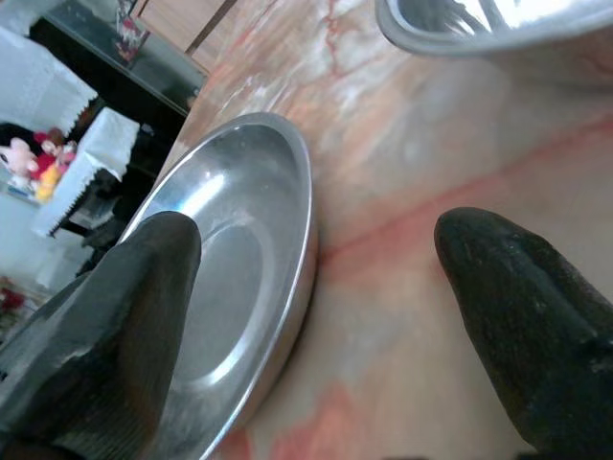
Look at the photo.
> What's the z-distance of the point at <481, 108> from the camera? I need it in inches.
5.5 inches
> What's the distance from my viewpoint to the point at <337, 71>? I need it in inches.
10.2 inches
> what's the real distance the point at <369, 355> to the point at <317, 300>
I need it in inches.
1.5 inches
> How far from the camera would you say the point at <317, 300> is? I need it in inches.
6.2 inches
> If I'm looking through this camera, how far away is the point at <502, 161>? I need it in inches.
4.8 inches
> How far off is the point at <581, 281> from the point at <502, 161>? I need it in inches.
2.7 inches
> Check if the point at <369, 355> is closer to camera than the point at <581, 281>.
No
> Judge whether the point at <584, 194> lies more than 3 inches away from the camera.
Yes
